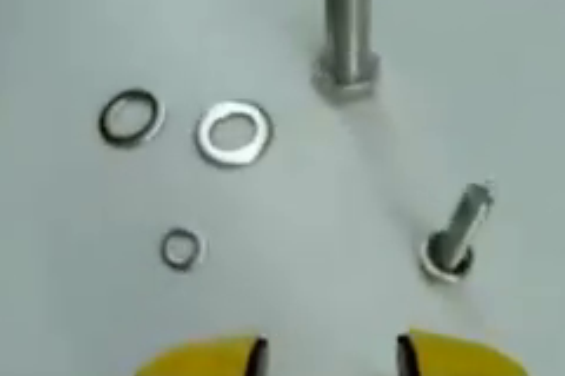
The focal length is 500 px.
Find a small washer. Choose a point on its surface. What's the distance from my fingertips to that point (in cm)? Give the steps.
Where the fingertips would meet: at (330, 346), depth: about 12.5 cm
Small washer: at (231, 109), depth: about 23.7 cm
Ahead = object depth - fingertip depth = 23.7 - 12.5 = 11.2 cm
Right of the fingertips: about -4.4 cm
Down from the fingertips: about -6.6 cm
Distance = sqrt(ahead^2 + right^2 + down^2) = sqrt(11.2^2 + (-4.4)^2 + (-6.6)^2) = 13.7 cm
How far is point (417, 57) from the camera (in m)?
0.255
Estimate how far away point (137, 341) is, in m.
0.171
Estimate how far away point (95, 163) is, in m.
0.222
